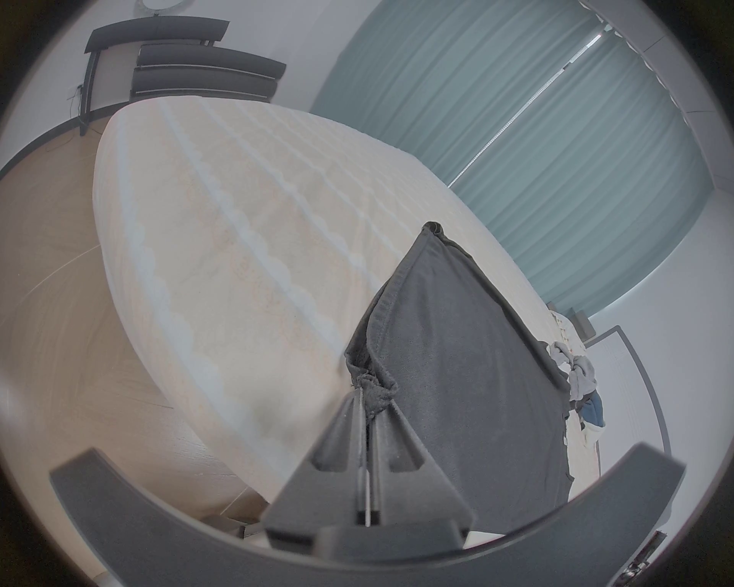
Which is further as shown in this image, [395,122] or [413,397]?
[395,122]

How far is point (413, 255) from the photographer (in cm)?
25.6

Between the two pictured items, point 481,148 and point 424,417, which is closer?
point 424,417

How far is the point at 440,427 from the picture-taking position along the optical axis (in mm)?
130

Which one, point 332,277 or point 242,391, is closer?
point 242,391

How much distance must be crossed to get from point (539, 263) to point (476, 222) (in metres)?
0.887

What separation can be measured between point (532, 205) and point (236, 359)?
1.782 metres

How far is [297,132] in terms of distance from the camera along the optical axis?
314 mm

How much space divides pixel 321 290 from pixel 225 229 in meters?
0.089

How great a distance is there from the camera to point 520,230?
123.8cm

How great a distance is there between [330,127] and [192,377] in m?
0.662

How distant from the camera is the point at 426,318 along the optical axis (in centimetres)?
19.4

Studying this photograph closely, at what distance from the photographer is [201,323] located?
90 millimetres

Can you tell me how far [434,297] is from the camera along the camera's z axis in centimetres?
22.5

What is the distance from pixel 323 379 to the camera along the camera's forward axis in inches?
4.50

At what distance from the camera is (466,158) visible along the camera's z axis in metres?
1.199

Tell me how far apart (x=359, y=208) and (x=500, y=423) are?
0.315m

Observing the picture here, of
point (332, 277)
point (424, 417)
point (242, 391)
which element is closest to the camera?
point (242, 391)

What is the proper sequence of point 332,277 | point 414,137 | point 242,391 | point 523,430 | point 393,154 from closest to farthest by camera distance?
point 242,391, point 332,277, point 523,430, point 393,154, point 414,137

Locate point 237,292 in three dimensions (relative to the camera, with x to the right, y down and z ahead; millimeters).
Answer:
(-81, -1, 111)

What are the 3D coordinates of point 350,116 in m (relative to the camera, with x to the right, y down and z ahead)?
(-0.143, -1.618, 1.434)

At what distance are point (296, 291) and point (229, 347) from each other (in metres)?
0.059

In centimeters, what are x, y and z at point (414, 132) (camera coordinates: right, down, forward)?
(38.6, -127.1, 127.1)
